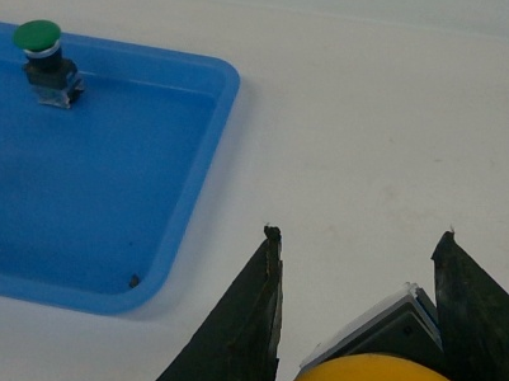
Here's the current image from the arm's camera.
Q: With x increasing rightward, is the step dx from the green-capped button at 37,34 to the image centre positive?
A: yes
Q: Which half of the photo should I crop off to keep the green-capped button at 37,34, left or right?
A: right
